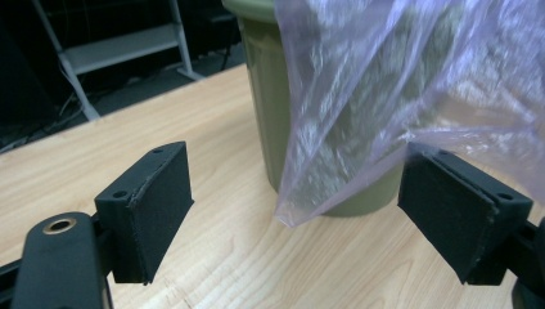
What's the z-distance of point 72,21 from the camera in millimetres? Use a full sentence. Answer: The scene depth at point 72,21 is 1621mm.
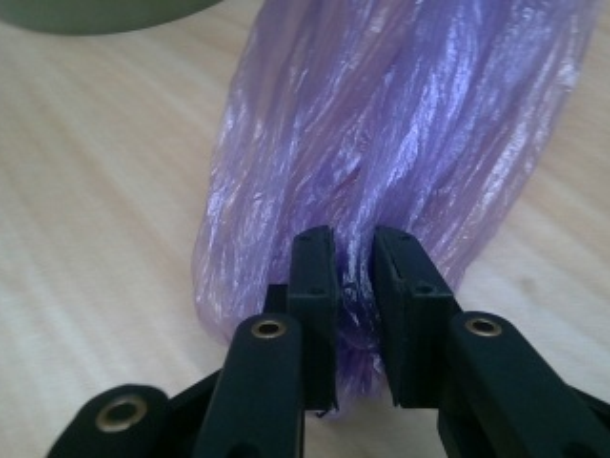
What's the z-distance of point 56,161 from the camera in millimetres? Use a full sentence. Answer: The scene depth at point 56,161 is 143mm.
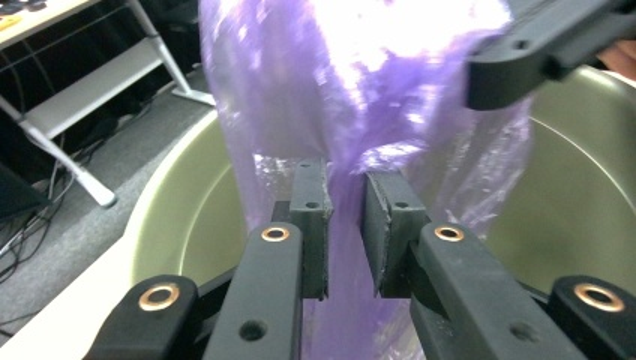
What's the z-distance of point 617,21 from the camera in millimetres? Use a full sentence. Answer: The scene depth at point 617,21 is 77mm.
